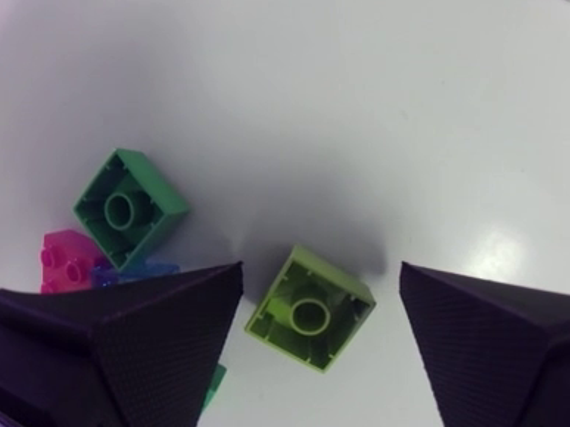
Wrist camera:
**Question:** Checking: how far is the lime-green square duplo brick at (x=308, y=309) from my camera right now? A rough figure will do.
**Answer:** The camera is 11 cm from the lime-green square duplo brick at (x=308, y=309).

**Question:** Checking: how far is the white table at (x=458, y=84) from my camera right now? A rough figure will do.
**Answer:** The camera is 11 cm from the white table at (x=458, y=84).

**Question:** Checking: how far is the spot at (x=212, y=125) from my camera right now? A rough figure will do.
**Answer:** The camera is 12 cm from the spot at (x=212, y=125).

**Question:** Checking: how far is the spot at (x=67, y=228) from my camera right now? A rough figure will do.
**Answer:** The camera is 14 cm from the spot at (x=67, y=228).

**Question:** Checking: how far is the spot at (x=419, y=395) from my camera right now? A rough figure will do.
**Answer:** The camera is 13 cm from the spot at (x=419, y=395).

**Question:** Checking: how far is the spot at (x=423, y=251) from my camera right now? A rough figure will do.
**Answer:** The camera is 12 cm from the spot at (x=423, y=251).

